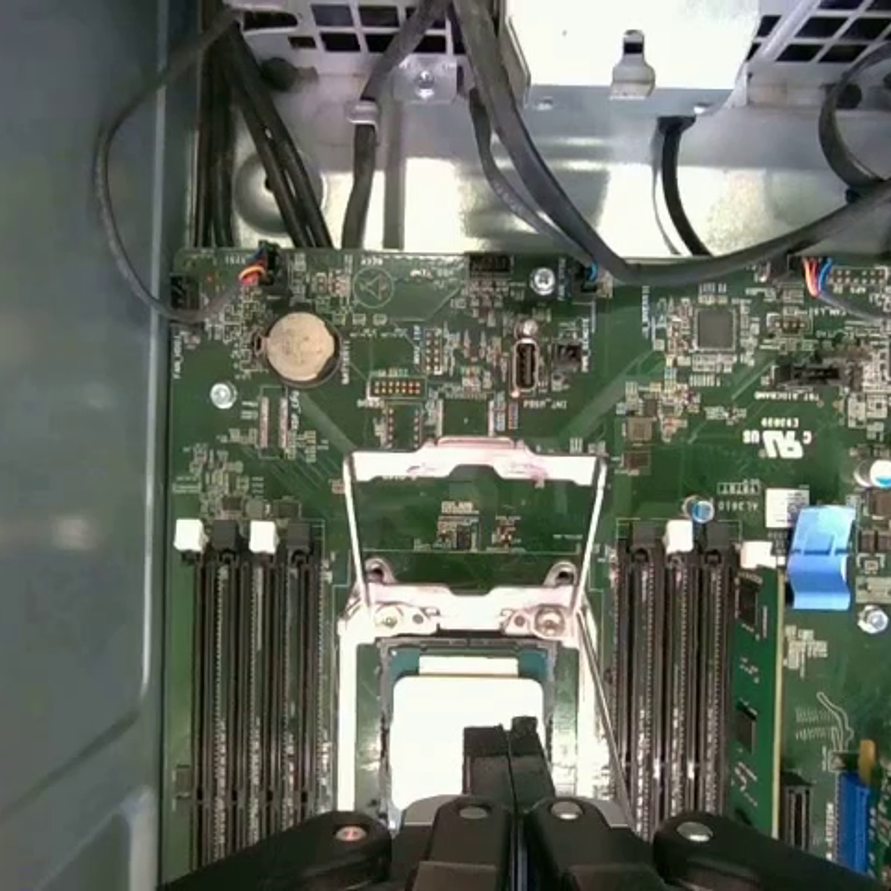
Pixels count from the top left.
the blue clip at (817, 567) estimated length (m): 0.03
